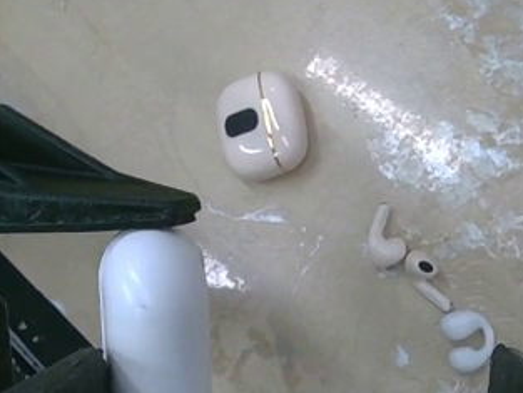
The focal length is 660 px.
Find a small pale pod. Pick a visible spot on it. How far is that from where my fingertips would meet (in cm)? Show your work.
Where the fingertips would meet: at (299, 362), depth: about 14.9 cm
Small pale pod: at (263, 126), depth: about 32.2 cm
Forward = object depth - fingertip depth = 32.2 - 14.9 = 17.3 cm
Right of the fingertips: about -1.9 cm
Down from the fingertips: about -9.4 cm
Distance = sqrt(forward^2 + right^2 + down^2) = sqrt(17.3^2 + (-1.9)^2 + (-9.4)^2) = 19.8 cm
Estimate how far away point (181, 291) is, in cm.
14.9
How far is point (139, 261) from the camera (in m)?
0.147
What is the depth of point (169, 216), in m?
0.151
